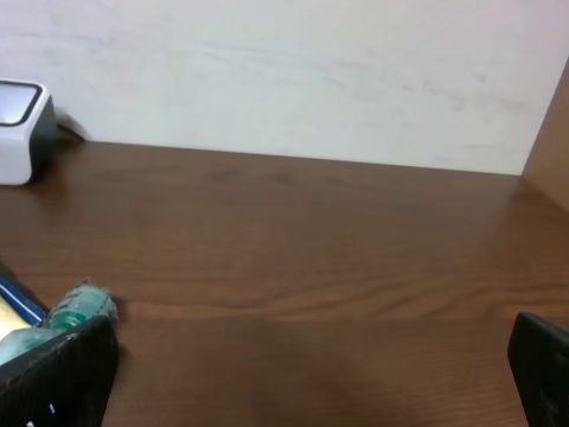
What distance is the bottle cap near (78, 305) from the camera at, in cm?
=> about 25.9 centimeters
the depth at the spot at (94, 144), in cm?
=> about 56.5 centimeters
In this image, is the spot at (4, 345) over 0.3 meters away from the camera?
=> no
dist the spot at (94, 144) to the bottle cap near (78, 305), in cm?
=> about 37.1 centimeters
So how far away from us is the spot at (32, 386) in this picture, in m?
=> about 0.068 meters
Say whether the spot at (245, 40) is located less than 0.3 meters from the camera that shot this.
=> no
